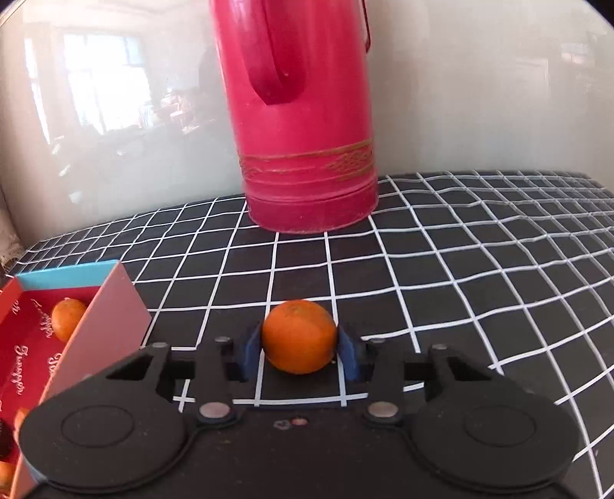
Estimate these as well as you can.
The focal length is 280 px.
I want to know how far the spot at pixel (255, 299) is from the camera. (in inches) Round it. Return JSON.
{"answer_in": 8}
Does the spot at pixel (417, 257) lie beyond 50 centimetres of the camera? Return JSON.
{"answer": false}
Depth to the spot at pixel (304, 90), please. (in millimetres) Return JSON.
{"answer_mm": 202}
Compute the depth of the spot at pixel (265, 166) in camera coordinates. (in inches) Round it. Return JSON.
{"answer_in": 10}
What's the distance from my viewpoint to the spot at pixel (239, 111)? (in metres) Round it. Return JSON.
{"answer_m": 0.23}
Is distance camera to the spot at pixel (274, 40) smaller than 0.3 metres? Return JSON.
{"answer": true}
